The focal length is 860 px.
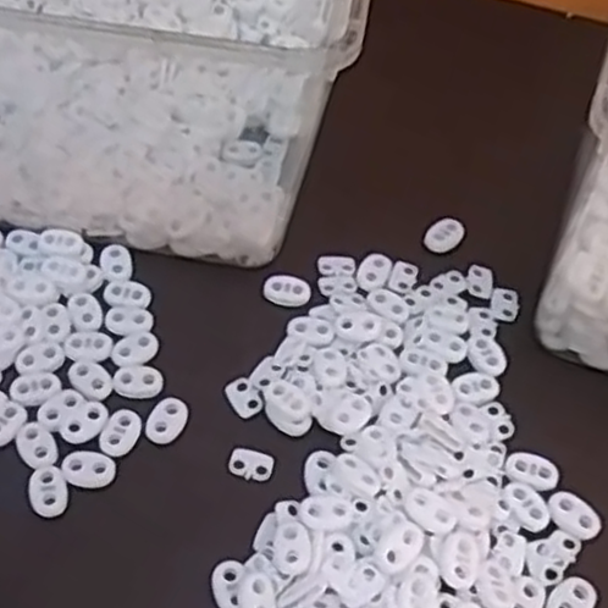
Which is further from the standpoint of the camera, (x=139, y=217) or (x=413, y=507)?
(x=139, y=217)

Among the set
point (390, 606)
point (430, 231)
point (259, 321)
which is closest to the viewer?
point (390, 606)

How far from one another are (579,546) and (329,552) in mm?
107

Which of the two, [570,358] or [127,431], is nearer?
[127,431]

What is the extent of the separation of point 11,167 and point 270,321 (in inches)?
6.09

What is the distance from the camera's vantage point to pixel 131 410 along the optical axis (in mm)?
378

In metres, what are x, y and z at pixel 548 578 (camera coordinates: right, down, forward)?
(0.099, 0.112, 0.352)

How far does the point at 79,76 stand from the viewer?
475 millimetres

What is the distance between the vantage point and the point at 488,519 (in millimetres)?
357

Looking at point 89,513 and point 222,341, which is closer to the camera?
point 89,513

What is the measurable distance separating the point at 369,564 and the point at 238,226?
177 mm

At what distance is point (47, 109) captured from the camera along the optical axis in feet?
1.50

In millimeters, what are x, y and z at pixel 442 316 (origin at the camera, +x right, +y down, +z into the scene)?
(67, 7, 427)

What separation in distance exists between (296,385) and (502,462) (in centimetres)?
9.6

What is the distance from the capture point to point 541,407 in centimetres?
40.2

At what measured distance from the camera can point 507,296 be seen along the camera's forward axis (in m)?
0.44

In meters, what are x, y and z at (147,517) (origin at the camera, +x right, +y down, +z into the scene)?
(-0.065, 0.089, 0.350)

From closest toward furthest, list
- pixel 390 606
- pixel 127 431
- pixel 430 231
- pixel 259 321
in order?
pixel 390 606 → pixel 127 431 → pixel 259 321 → pixel 430 231

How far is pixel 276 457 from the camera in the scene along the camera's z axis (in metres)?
0.38

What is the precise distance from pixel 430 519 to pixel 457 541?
0.01m

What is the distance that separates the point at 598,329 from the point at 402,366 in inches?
3.41

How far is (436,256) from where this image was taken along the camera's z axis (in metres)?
0.45

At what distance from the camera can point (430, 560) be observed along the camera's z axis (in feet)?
1.11
